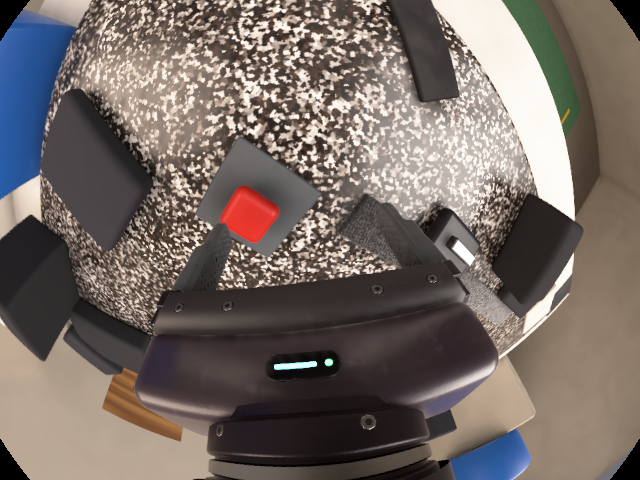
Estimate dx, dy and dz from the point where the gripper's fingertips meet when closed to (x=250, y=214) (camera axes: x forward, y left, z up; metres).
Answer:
(0.027, 0.048, 0.011)

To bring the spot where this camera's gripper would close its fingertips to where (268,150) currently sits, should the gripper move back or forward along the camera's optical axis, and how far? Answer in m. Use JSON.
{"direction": "forward", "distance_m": 0.036}

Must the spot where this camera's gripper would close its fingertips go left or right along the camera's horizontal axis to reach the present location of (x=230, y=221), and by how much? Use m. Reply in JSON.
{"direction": "left", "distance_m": 0.067}

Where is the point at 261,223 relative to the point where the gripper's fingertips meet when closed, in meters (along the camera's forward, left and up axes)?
(0.033, 0.039, 0.003)

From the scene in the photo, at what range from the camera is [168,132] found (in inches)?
6.85

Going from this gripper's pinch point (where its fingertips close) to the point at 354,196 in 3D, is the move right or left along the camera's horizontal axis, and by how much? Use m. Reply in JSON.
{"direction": "right", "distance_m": 0.049}

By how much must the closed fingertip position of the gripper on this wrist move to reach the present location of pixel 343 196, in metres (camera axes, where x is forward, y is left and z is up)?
(0.069, -0.037, 0.034)

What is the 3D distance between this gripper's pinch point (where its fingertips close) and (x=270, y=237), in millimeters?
91

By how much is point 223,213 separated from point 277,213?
5.0cm

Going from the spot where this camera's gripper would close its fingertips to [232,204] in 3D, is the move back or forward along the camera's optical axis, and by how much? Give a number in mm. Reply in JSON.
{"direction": "forward", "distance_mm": 21}

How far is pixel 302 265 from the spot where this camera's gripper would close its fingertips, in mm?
120

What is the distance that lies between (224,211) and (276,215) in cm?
4.8

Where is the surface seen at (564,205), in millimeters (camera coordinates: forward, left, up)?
(324, -612, 86)

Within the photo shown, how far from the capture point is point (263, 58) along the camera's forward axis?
15.1cm

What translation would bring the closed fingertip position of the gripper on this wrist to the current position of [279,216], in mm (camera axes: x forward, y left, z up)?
(68, 29, 13)

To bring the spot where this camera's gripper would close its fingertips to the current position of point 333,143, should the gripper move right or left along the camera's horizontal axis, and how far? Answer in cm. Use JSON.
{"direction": "right", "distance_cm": 2.5}

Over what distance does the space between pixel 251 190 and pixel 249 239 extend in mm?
46

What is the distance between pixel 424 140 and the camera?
20.3 centimetres

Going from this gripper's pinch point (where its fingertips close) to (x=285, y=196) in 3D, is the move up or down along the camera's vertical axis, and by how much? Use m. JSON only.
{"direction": "up", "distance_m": 0.031}

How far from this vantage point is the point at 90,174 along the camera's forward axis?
14.6 cm
